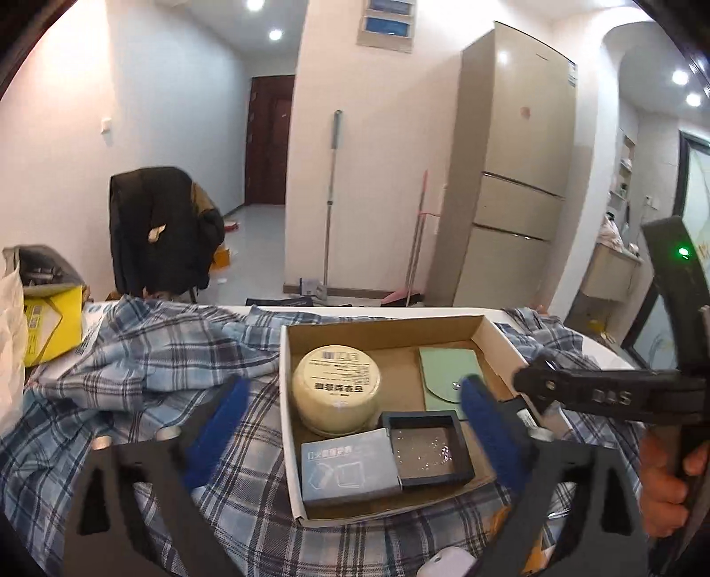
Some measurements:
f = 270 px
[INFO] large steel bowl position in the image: not in view
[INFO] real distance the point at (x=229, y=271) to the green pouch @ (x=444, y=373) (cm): 209.6
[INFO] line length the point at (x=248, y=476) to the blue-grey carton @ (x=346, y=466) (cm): 7.9
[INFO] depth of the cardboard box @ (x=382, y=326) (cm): 28.7
